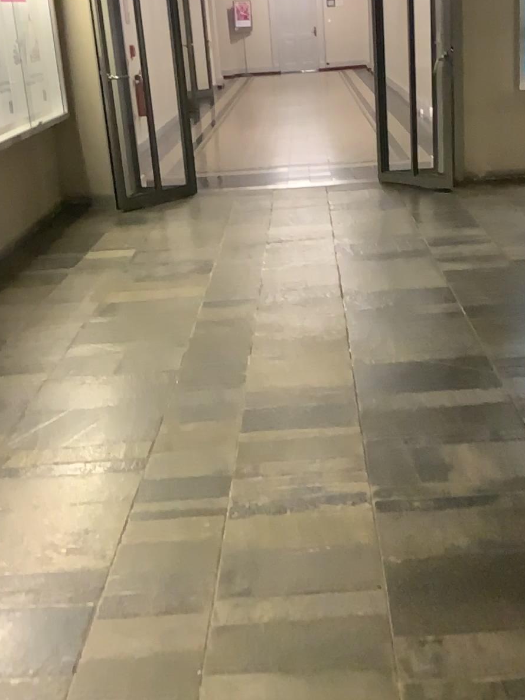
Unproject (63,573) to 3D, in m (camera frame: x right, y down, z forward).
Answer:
(-0.55, 0.61, 2.69)

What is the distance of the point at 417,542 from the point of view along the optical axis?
268 centimetres

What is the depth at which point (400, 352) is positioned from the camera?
407cm

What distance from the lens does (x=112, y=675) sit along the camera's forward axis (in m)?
2.28

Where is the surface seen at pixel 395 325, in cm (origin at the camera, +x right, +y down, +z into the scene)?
(63, -11, 439)

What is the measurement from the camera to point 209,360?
4.14 metres

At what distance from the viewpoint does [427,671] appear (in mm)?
2186

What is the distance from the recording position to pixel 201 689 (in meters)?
2.21

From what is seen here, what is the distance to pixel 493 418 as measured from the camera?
3.41 m

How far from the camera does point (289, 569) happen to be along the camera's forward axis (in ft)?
8.60

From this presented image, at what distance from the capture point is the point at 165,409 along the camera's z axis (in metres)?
3.70
